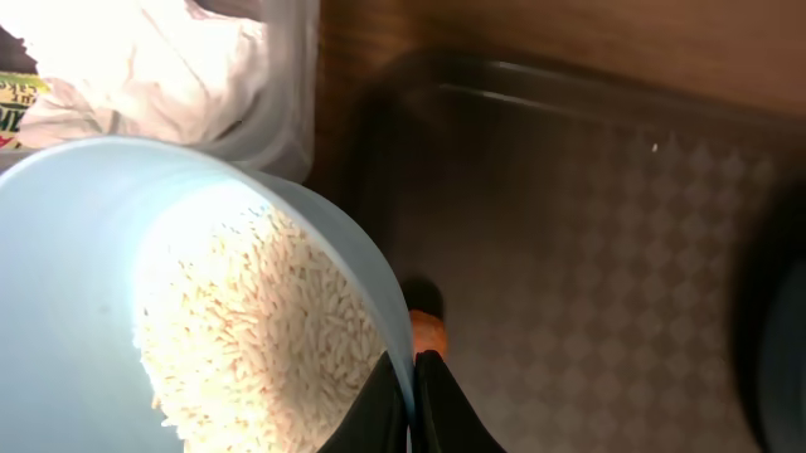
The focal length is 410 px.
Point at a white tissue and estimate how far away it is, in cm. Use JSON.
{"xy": [153, 64], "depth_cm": 20.0}
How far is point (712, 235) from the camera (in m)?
0.213
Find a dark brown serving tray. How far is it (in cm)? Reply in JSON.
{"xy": [558, 186], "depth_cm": 21.2}
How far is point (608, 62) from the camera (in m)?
0.222
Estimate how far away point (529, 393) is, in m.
0.201
